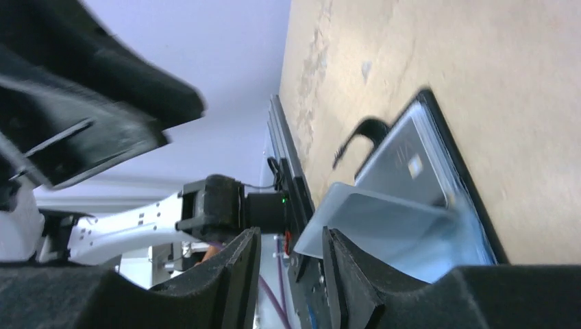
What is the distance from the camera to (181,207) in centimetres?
39.3

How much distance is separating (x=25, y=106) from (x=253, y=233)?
0.426 ft

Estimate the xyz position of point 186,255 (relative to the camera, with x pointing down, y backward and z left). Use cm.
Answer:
(37.2, -127.3, 47.2)

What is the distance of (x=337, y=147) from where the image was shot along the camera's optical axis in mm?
295

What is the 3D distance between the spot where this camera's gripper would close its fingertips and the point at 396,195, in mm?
68

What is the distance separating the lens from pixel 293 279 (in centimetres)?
42.4

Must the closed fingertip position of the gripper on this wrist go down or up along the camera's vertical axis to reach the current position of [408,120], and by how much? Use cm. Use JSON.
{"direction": "up", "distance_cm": 5.4}

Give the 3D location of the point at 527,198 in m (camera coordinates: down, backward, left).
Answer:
(0.011, -0.110, -0.087)

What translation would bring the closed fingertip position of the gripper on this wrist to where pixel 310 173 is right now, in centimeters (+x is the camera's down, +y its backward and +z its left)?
(-2.0, -23.6, -2.0)

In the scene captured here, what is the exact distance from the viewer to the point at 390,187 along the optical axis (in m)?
0.182

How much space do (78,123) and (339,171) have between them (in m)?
0.210

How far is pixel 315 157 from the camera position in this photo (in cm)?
36.2

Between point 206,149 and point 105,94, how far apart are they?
541 mm

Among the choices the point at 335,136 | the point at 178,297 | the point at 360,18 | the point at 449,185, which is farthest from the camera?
the point at 335,136

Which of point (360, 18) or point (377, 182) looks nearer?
point (377, 182)

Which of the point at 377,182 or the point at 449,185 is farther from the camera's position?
the point at 377,182

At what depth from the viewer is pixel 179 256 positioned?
1.243m

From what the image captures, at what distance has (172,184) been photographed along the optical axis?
29.83 inches

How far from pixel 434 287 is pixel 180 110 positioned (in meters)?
0.158

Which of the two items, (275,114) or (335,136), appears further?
(275,114)

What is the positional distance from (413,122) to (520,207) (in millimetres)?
69

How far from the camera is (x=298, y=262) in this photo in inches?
15.10

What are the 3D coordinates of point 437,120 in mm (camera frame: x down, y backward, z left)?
(-25, -152, -73)

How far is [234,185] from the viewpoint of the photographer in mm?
417

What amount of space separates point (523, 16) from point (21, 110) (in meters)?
0.229

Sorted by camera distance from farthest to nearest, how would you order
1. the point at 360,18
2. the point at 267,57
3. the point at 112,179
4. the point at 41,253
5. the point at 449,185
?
the point at 112,179
the point at 267,57
the point at 41,253
the point at 360,18
the point at 449,185

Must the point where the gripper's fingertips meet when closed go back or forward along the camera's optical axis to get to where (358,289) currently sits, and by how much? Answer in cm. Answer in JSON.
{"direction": "back", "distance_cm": 6.8}
